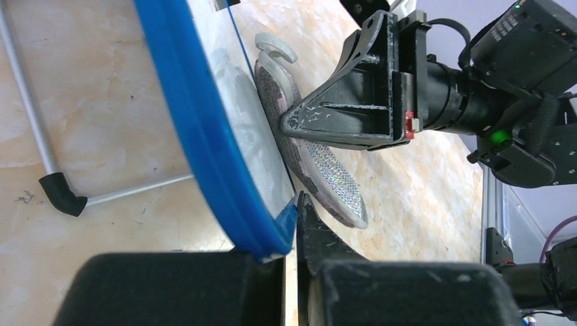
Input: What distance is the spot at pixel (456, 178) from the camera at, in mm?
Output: approx. 508 millimeters
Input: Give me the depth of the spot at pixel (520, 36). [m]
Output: approx. 0.21 meters
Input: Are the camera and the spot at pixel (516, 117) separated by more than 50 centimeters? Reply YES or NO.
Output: NO
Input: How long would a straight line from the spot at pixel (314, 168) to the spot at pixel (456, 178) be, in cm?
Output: approx. 41 centimeters
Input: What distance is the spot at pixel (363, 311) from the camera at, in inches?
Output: approx. 1 inch
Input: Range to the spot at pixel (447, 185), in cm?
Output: approx. 48 centimeters
